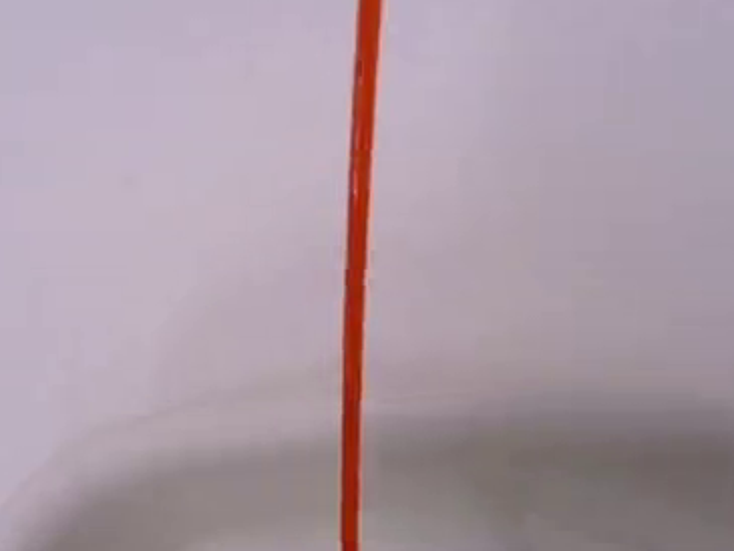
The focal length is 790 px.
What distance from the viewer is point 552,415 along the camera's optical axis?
132 millimetres

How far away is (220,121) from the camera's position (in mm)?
213

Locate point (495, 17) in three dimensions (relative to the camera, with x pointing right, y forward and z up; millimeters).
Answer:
(32, 203, 63)

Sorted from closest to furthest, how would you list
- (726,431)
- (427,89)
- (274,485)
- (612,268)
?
(726,431)
(274,485)
(612,268)
(427,89)

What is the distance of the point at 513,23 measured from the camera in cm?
20.1

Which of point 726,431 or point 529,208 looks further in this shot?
point 529,208

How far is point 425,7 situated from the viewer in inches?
8.22

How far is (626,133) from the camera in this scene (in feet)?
0.60

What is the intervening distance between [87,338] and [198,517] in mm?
65

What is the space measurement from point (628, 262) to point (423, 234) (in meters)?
0.05

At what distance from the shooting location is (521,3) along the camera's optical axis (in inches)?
7.96

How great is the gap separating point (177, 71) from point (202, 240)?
0.171ft

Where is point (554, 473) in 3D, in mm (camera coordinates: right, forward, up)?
(36, 149, -38)

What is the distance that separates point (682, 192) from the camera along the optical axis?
176 mm

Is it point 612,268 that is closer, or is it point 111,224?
point 612,268

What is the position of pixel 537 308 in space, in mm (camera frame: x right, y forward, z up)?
(37, 174, -7)

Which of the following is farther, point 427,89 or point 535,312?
point 427,89

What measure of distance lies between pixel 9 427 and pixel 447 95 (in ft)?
0.46

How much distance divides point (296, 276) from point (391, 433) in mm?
65

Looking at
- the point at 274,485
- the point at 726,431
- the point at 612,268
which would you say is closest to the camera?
the point at 726,431

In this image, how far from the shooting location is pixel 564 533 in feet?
0.50

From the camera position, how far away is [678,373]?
0.16 meters

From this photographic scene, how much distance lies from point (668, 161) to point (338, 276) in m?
0.08
